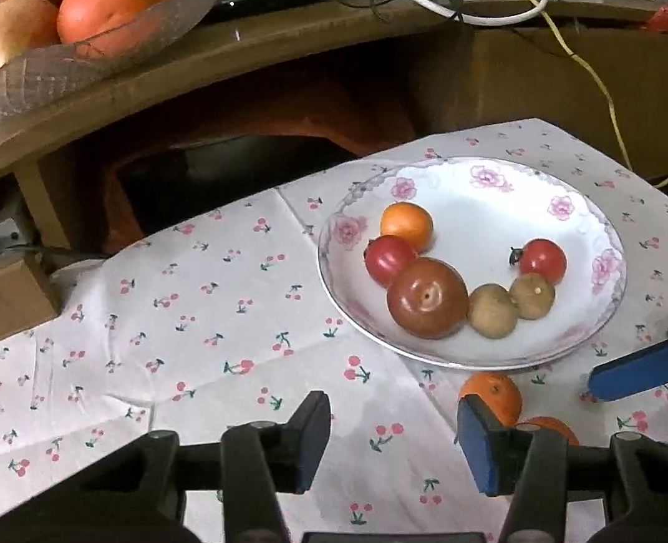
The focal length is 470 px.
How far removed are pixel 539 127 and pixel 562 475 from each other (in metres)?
0.425

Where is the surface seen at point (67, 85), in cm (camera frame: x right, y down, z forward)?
(-18.1, -12.4, 25.5)

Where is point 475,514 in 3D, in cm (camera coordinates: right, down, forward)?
(6.1, 10.8, 17.9)

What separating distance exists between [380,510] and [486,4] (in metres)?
0.409

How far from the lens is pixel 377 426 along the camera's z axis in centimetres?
22.1

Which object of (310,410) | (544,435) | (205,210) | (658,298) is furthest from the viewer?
(205,210)

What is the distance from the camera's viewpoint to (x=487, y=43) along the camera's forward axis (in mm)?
388

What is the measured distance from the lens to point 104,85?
0.894ft

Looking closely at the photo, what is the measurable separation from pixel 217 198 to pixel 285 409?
0.930 ft

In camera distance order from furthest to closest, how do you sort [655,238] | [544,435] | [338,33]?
[338,33], [655,238], [544,435]

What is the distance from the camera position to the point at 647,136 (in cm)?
51.5

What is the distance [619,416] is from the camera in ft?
0.643

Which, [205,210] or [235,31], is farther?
[205,210]

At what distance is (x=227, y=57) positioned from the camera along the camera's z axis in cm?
29.7

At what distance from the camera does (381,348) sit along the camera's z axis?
254 millimetres

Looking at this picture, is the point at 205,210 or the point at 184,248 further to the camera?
the point at 205,210

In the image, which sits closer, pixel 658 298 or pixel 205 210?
pixel 658 298

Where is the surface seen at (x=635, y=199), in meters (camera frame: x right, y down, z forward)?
(0.243, -0.062, 0.318)

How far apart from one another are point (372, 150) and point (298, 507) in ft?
1.129

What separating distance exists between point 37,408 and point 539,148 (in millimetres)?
451

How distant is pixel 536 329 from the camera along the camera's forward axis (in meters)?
0.237

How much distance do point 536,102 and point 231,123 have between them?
1.021 feet

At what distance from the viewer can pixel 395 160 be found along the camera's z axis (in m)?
0.388
